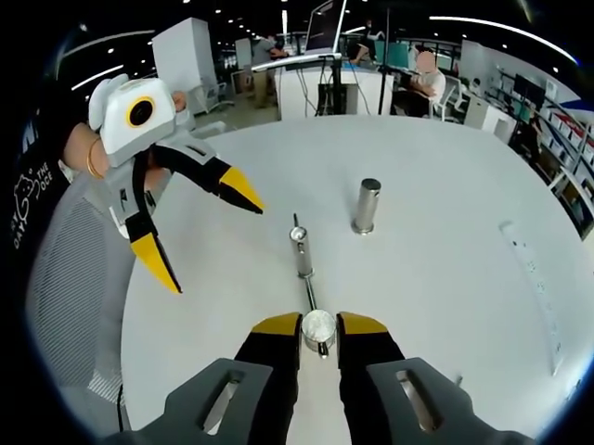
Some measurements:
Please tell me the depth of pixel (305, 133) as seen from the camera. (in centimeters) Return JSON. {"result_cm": 39.9}
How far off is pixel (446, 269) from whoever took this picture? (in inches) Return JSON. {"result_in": 7.0}
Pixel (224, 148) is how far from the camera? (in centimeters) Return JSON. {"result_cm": 38.5}
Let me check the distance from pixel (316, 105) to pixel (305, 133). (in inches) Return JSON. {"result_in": 61.7}
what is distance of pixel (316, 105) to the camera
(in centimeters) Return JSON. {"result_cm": 163.8}
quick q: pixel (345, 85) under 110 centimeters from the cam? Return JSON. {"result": false}
